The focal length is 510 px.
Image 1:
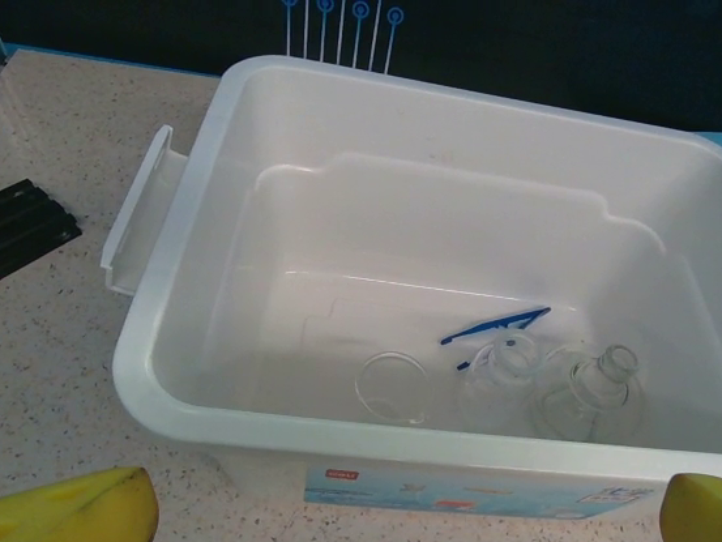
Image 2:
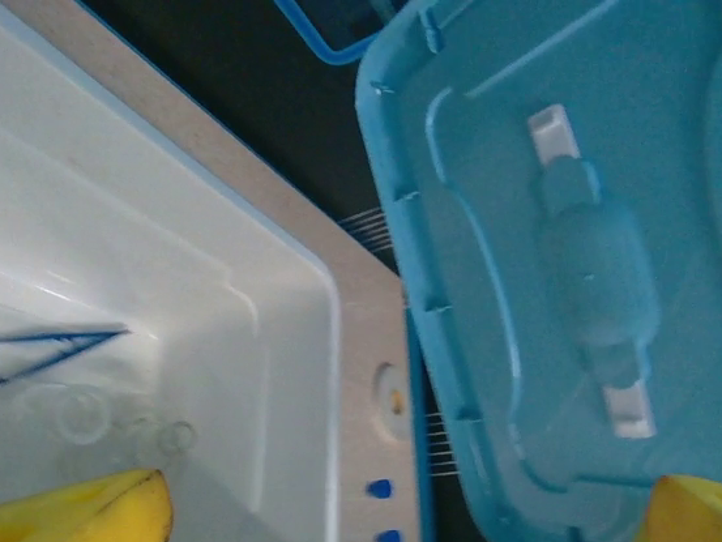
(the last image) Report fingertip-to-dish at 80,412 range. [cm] The distance separating the dish at 80,412 from the fingertips is 35.0 cm.
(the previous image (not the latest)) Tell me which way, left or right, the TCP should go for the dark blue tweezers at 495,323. Relative to the gripper, the dark blue tweezers at 495,323 are on the right.
